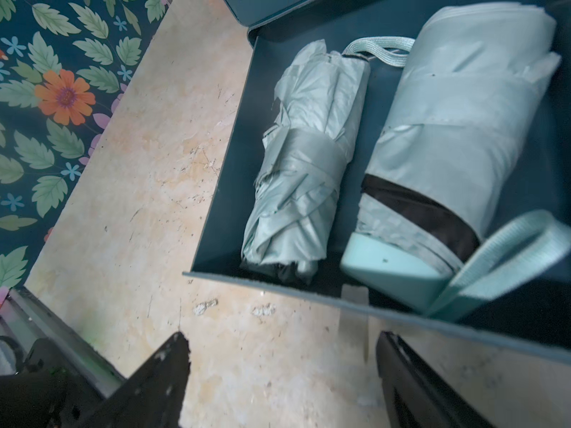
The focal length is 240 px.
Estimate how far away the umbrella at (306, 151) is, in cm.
14.1
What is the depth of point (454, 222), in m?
0.105
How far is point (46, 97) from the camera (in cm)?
46.9
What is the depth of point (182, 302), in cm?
22.2
